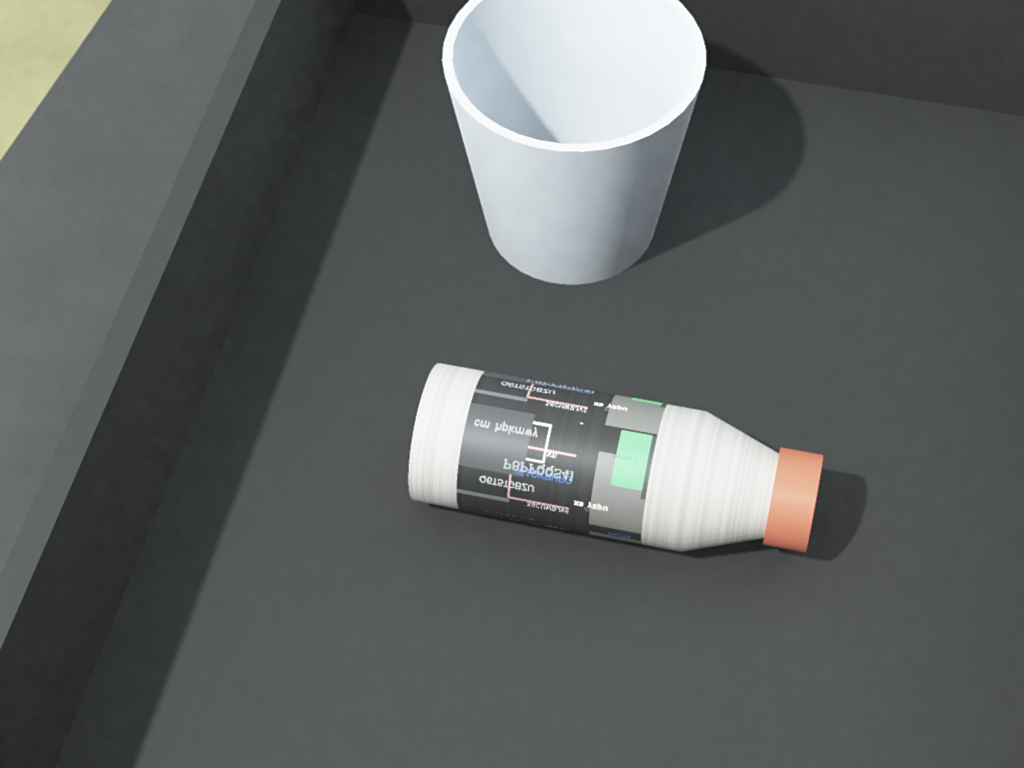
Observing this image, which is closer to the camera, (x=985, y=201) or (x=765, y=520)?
(x=765, y=520)

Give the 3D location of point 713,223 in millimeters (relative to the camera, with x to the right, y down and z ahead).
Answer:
(71, -56, 706)

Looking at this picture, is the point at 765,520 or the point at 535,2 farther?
the point at 535,2

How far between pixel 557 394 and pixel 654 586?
6.7 centimetres

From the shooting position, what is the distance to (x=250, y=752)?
1.931 ft

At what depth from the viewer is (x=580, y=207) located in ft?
2.123

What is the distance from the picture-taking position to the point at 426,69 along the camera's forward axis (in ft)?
2.469

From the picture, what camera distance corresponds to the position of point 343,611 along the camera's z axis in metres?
0.616

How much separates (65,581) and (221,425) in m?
0.104

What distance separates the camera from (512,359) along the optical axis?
2.205ft

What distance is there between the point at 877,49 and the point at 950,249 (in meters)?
0.081

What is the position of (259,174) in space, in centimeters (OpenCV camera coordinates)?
(-8.6, -7.1, 68.3)

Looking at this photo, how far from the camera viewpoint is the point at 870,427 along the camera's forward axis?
65.4 centimetres

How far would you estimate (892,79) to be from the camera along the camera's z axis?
0.735 m

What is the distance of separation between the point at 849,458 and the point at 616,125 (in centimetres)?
14.7

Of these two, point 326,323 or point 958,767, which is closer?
point 958,767

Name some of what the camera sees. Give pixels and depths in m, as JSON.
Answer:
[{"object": "bottle", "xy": [604, 464], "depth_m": 0.598}]

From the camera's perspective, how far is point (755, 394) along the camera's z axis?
662 mm
